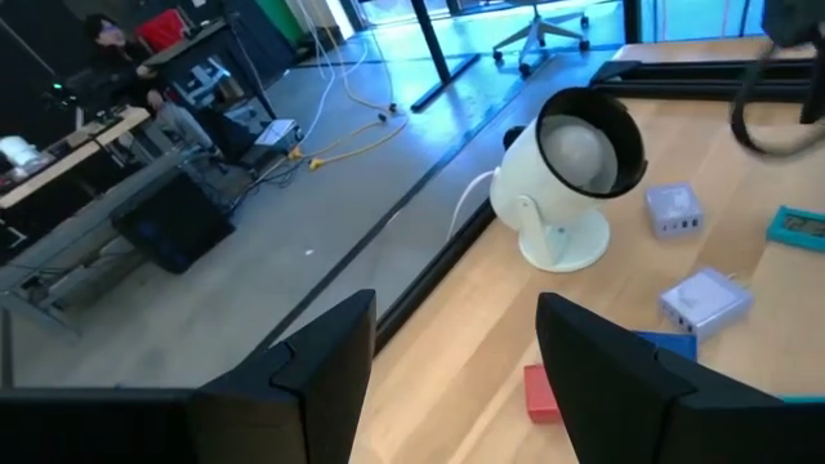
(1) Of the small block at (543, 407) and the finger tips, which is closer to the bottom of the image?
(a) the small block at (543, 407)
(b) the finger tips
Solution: (a)
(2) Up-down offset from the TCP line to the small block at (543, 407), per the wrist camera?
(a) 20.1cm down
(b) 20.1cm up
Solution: (a)
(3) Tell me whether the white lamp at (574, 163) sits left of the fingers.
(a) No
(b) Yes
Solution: (a)
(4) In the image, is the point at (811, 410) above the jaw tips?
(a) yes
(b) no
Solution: (b)
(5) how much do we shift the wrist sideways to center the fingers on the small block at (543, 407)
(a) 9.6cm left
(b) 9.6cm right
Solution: (b)
